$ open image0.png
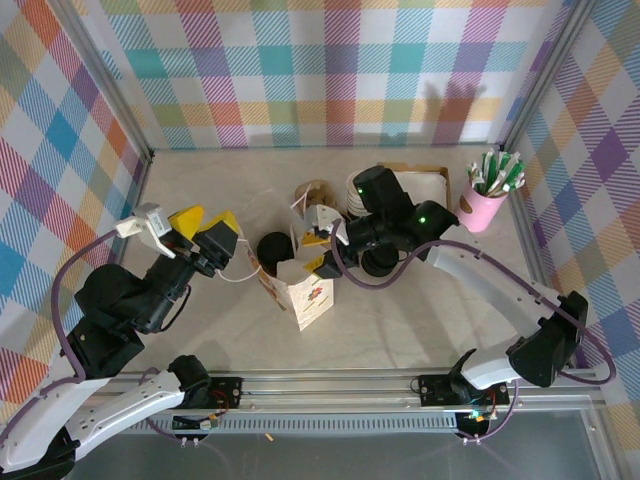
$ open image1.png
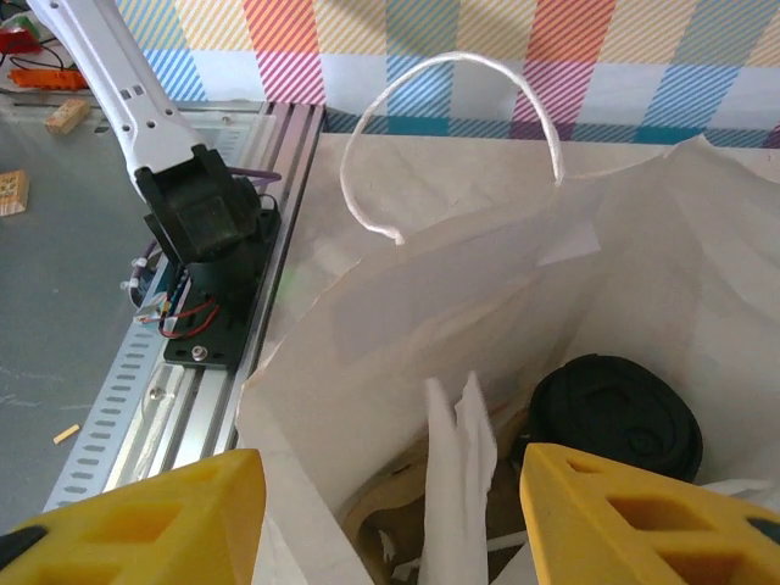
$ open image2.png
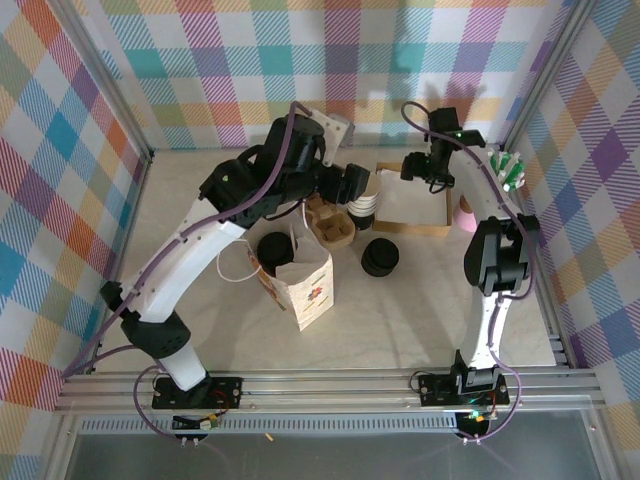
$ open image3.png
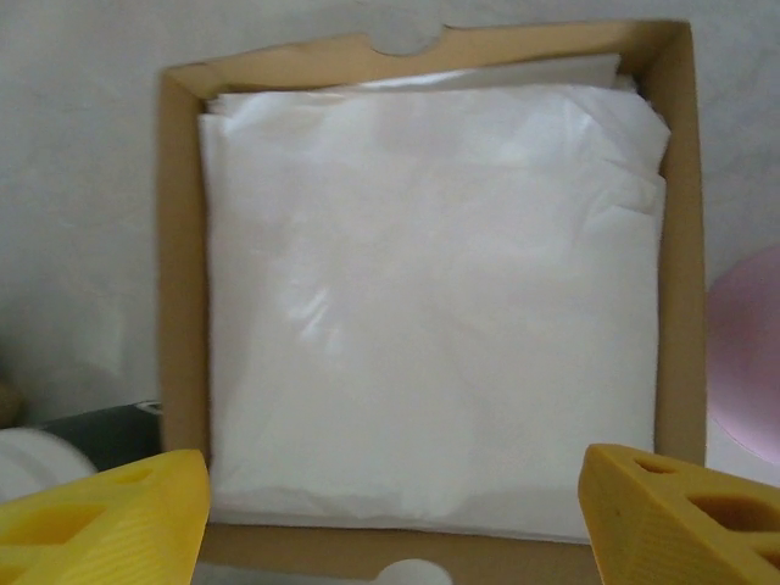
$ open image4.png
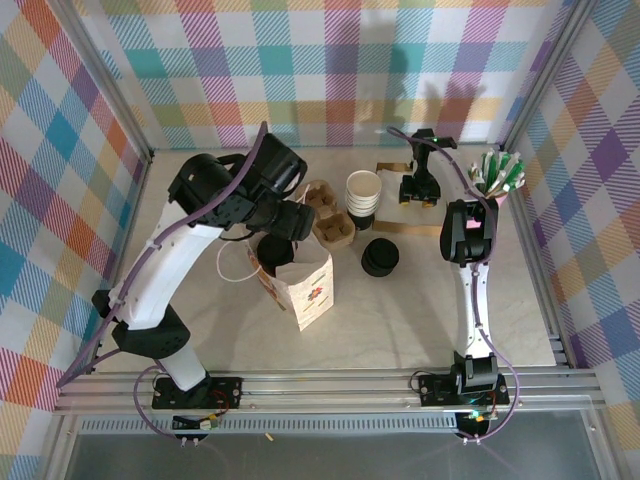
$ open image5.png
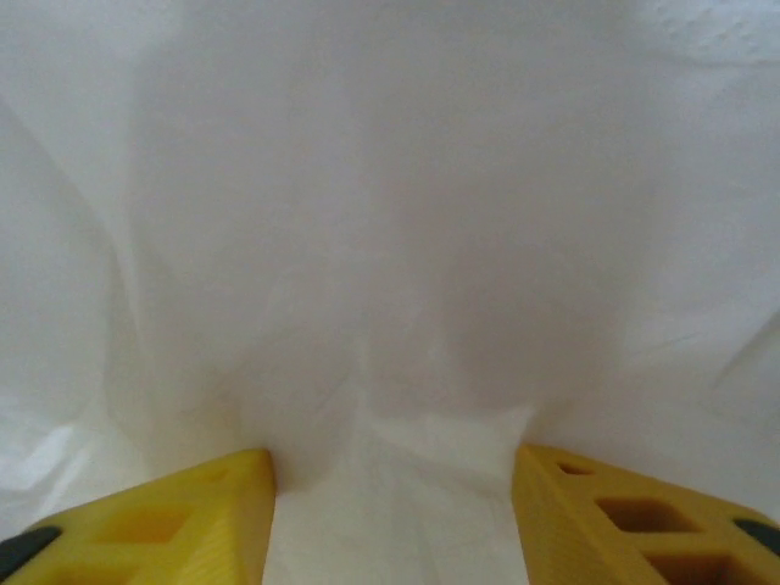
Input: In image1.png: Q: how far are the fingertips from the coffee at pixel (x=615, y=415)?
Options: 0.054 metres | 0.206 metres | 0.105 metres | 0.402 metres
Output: 0.206 metres
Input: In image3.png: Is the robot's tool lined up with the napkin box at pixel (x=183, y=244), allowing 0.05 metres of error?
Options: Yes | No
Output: No
